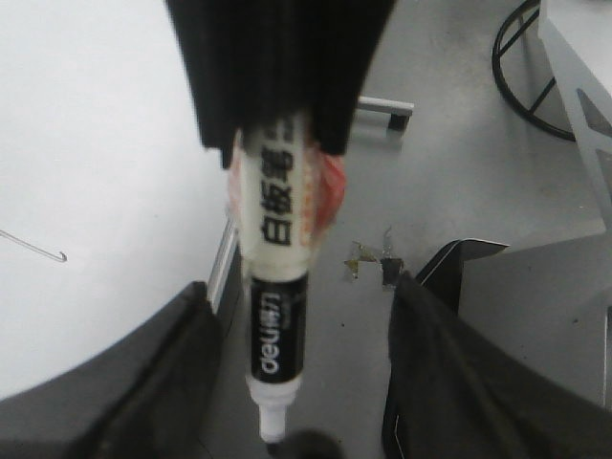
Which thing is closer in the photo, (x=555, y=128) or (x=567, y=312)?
(x=567, y=312)

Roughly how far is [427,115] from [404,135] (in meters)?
0.094

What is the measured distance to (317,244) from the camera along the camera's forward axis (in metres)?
0.113

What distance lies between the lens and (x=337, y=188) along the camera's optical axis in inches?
4.38

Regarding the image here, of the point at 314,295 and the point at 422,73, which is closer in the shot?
the point at 314,295

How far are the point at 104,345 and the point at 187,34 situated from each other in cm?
32.1

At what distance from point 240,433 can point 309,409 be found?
6.10 inches

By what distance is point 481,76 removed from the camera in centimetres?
139.3

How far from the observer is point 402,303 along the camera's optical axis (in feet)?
0.378

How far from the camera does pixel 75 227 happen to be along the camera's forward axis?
13.03 inches

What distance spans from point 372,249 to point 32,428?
1160 mm

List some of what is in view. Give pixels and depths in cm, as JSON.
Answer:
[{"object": "grey floor", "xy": [458, 192], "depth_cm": 125.6}]

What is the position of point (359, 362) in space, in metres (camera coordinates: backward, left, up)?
(-1.061, -0.118, -0.349)

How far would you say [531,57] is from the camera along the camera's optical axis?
4.543 feet

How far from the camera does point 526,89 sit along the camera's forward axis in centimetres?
134.8

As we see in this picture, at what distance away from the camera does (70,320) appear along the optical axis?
1.073 feet

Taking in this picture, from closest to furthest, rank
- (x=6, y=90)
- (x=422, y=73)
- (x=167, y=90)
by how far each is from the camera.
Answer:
(x=6, y=90) < (x=167, y=90) < (x=422, y=73)

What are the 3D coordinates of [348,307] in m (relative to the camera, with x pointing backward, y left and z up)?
(-1.113, -0.099, -0.235)
